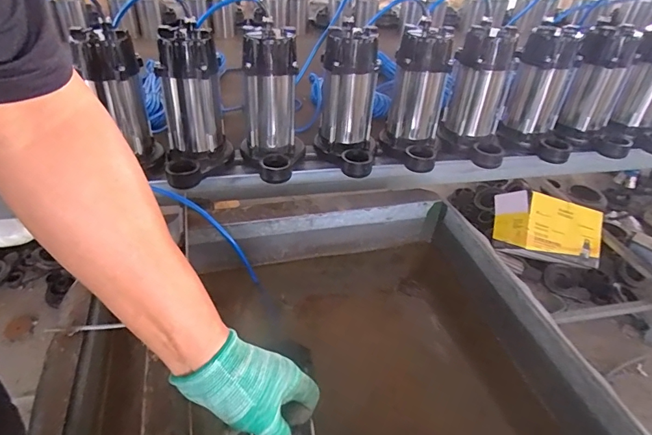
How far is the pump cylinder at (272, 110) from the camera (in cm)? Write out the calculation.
Edge pixels: (271, 19), (271, 184)
Real span ≈ 28.3 cm
Apparent span = 184 - 19 = 165 px
Focal length ≈ 410 px
Depth = focal length * real span / apparent span = 410 * 28.3 / 165 = 70.3 cm
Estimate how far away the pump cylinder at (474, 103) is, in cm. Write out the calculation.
Edge pixels: (489, 22), (473, 163)
Real span ≈ 26.9 cm
Apparent span = sqrt((489 - 473)^2 + (163 - 22)^2) = 142 px
Depth = focal length * real span / apparent span = 410 * 26.9 / 142 = 77.7 cm
